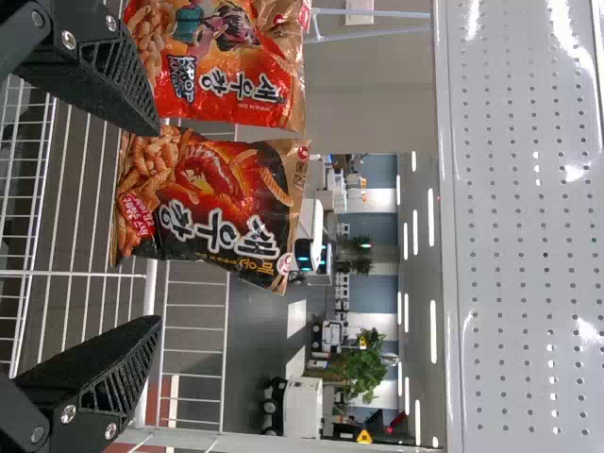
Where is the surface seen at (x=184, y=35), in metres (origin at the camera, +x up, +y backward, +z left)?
(0.200, -0.389, 0.128)

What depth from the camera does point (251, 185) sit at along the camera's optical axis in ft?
1.229

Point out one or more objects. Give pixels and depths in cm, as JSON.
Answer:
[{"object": "perforated panel", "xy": [519, 236], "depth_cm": 39.6}]

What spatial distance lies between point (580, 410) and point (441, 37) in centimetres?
43.4

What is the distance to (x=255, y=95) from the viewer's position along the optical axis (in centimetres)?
42.7

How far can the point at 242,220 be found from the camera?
372mm

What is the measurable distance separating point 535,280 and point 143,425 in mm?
463

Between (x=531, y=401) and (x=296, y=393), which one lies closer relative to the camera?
(x=531, y=401)

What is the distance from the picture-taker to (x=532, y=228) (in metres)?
0.396

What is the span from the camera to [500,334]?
0.384 m

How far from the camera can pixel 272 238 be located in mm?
381

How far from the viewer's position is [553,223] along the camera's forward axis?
394 millimetres

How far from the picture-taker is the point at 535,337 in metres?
0.380

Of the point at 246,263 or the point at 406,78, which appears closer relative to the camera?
the point at 246,263

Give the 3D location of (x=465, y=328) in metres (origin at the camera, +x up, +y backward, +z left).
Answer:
(-0.110, -0.389, -0.167)

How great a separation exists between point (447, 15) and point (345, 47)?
1.259 meters

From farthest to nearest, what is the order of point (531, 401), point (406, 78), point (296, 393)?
point (296, 393) > point (406, 78) > point (531, 401)

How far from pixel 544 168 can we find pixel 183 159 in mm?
391
